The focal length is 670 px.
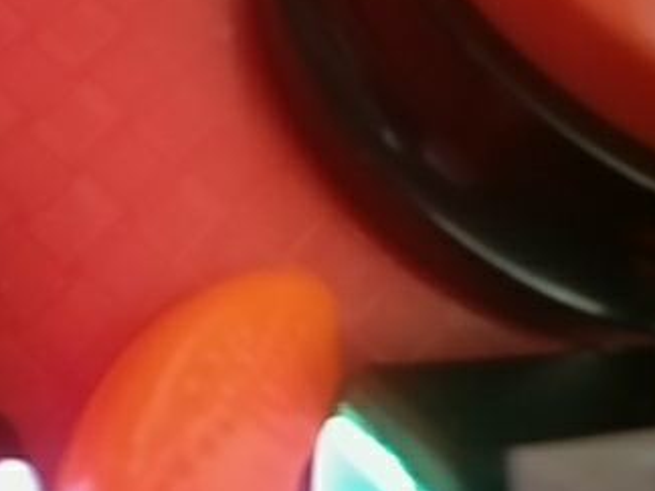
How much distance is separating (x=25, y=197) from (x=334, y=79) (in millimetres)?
36

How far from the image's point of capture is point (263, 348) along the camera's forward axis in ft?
0.222

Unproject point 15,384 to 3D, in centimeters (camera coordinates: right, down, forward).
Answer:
(-3.2, 1.5, 6.5)

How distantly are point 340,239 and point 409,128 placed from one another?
0.60 inches

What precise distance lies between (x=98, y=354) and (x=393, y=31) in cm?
4.4

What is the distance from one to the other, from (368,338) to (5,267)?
40 millimetres

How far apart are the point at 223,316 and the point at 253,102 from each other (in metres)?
0.027

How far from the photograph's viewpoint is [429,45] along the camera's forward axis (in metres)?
0.062

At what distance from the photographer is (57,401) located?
6.6 cm

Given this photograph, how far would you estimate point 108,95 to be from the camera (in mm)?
75

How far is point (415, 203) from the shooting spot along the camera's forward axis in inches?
2.82

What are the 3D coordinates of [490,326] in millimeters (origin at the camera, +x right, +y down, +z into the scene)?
(18, 9, 79)

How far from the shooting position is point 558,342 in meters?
0.080

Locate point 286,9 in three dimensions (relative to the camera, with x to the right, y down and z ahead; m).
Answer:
(-0.004, -0.026, 0.074)

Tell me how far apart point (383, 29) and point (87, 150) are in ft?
0.114

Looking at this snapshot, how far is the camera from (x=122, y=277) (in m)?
0.070

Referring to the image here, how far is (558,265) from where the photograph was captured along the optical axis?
0.071 m

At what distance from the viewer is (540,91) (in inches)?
2.33
